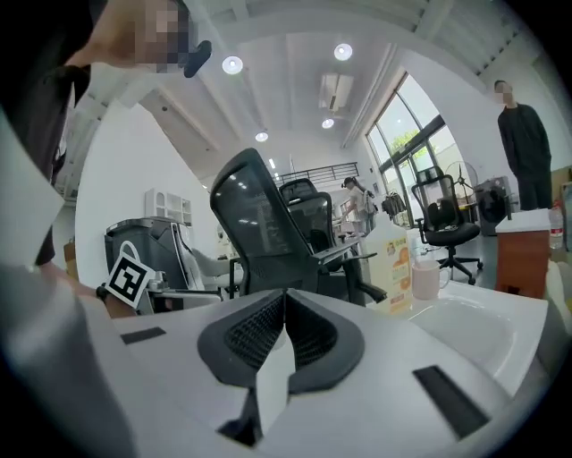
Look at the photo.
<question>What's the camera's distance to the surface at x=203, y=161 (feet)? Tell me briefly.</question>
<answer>16.4 feet from the camera.</answer>
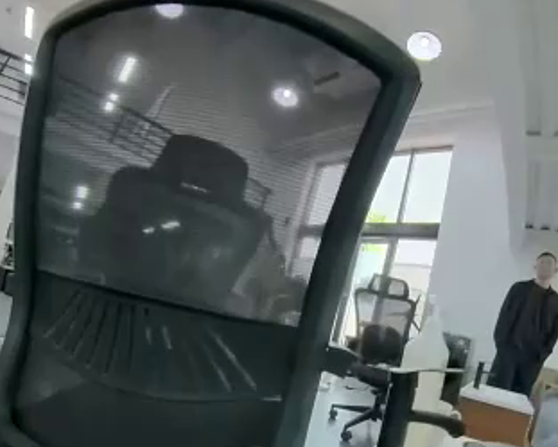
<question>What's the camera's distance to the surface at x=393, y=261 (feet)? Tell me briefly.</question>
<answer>14.0 feet from the camera.</answer>
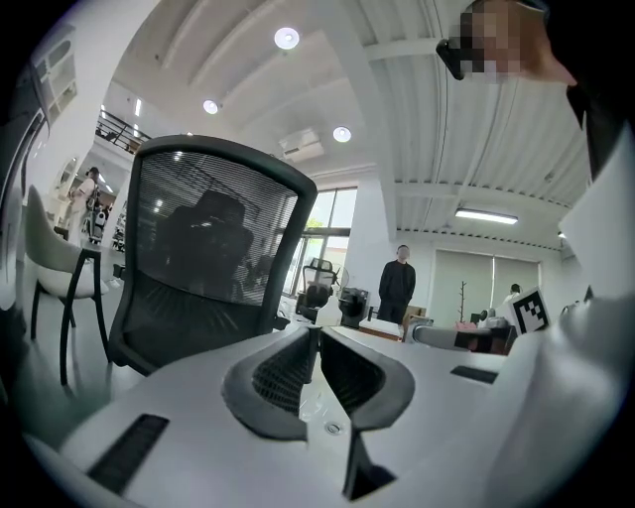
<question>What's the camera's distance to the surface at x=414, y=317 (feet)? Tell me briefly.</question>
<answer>8.1 feet from the camera.</answer>
